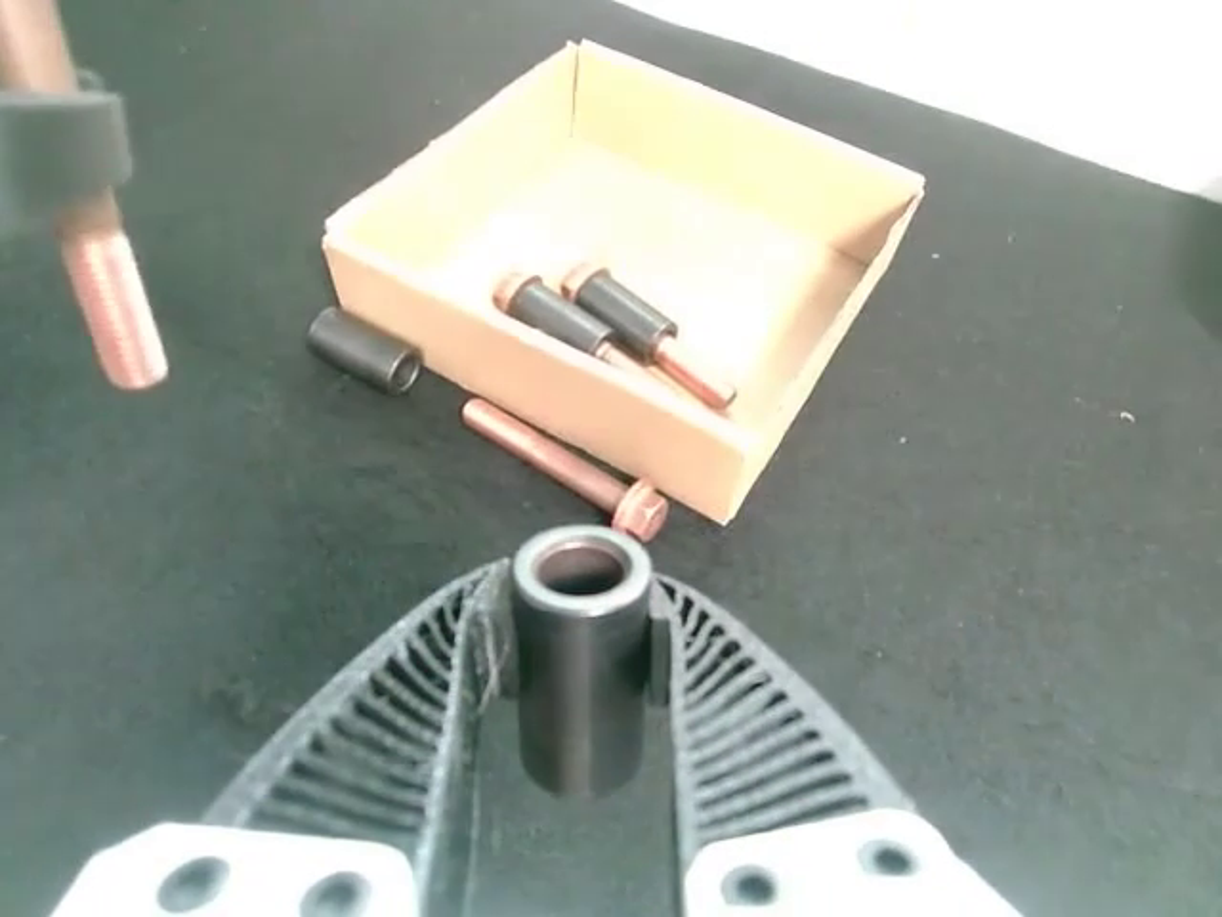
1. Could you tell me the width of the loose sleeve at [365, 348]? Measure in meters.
My estimate is 0.017m.
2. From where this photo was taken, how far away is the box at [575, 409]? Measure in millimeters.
The box at [575, 409] sits about 267mm away.
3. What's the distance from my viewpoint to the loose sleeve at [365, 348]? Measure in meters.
Its depth is about 0.283m.
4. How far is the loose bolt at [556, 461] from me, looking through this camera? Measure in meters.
Roughly 0.270m.
